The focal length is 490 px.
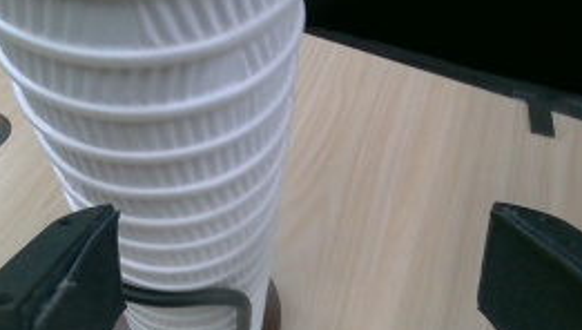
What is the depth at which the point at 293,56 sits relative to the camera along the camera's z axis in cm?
12.6

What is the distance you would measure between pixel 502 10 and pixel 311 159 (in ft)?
3.36

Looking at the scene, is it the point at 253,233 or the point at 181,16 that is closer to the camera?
the point at 181,16

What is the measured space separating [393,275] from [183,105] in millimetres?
267

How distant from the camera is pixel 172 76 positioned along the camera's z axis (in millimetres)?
101

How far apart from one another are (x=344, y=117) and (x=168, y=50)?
347 millimetres

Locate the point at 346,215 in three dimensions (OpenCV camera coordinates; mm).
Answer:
(41, 38, 367)

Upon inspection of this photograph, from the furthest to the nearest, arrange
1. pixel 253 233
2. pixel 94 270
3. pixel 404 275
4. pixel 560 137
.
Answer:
pixel 560 137, pixel 404 275, pixel 253 233, pixel 94 270

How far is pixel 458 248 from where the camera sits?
0.36 meters

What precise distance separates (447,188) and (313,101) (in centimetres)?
13.7

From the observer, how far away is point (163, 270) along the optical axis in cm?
16.0

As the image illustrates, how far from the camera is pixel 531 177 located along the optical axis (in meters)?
0.42

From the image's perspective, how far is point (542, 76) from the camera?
1.33 metres

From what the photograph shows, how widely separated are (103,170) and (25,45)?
37mm

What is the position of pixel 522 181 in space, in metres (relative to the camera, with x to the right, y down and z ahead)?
(0.189, 0.015, 0.411)

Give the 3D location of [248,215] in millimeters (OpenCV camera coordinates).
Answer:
(-14, 17, 158)

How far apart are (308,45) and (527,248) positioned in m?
0.44

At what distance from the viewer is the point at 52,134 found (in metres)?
0.12

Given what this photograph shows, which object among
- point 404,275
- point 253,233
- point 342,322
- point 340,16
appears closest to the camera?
point 253,233

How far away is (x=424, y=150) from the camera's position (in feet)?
1.38

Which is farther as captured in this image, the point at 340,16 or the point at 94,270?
the point at 340,16

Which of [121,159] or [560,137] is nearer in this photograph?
[121,159]

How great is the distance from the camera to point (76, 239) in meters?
0.08
